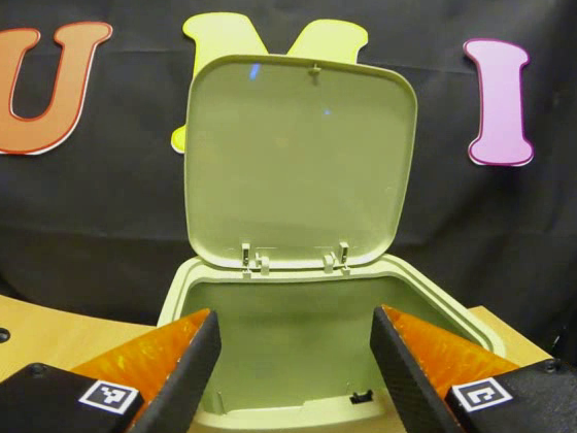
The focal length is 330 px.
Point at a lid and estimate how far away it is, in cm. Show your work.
Location: (298, 122)
Edges: (185, 157), (408, 170)
Span in the image = √((408 - 185)² + (170 - 157)²) = 223 px
Physical span ≈ 17.7 cm
Depth = focal length × physical span / span in the image = 330 × 17.7 / 223 = 26.2 cm
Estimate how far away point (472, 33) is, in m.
0.59
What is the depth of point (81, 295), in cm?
49.2
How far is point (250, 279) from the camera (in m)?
0.25
